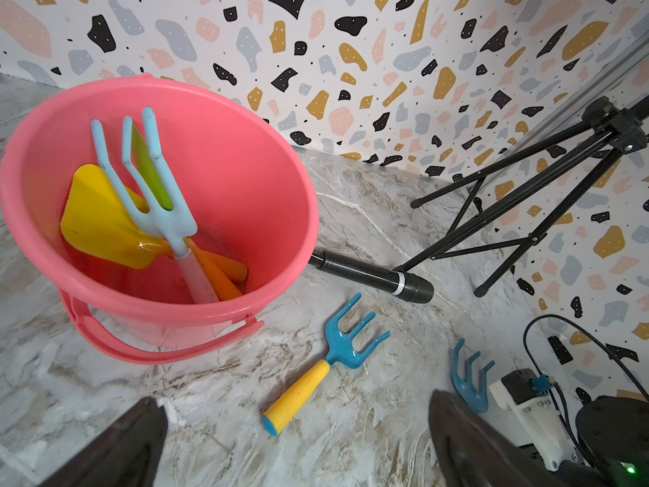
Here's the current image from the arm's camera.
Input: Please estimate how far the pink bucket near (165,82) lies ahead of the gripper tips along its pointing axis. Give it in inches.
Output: about 8.4in
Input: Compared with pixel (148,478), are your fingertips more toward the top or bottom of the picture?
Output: top
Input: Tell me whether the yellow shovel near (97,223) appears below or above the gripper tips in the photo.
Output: above
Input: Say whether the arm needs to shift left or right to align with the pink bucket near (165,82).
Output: left
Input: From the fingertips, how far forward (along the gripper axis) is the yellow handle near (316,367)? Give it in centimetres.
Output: about 18.5cm
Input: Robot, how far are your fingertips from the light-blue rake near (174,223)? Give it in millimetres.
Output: about 199mm
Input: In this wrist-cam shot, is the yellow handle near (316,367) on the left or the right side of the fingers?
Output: right
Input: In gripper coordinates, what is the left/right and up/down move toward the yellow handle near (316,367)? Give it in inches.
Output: right by 1.0in and down by 7.4in
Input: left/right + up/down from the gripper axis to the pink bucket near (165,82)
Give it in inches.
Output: left by 4.5in and up by 4.2in
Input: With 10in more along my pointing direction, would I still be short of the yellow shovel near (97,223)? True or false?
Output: false
